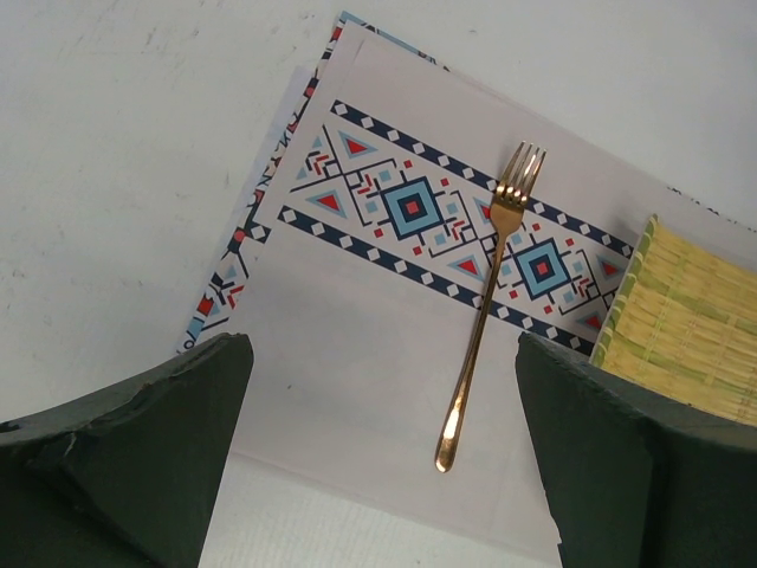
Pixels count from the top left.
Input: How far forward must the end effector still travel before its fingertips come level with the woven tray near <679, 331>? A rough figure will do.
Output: about 10 cm
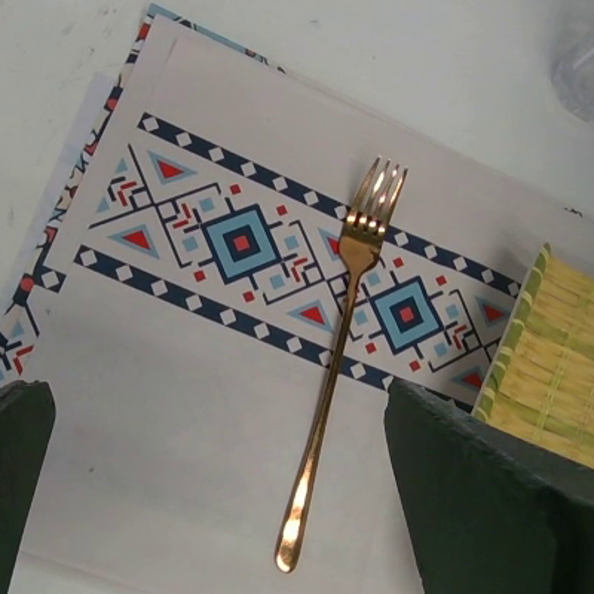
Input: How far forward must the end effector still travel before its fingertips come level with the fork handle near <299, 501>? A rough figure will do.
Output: about 3 cm
